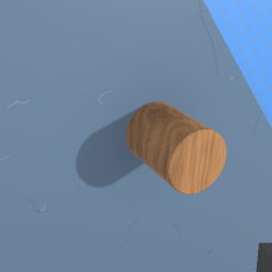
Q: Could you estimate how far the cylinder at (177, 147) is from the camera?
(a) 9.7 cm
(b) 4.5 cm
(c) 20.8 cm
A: (c)
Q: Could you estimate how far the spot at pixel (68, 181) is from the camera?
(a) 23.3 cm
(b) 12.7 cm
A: (a)
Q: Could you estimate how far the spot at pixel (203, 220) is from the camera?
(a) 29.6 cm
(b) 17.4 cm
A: (a)
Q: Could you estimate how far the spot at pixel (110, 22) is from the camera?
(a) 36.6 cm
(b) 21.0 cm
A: (b)
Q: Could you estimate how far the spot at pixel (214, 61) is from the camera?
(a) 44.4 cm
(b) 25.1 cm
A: (b)
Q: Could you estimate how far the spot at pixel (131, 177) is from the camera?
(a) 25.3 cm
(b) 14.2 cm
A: (a)
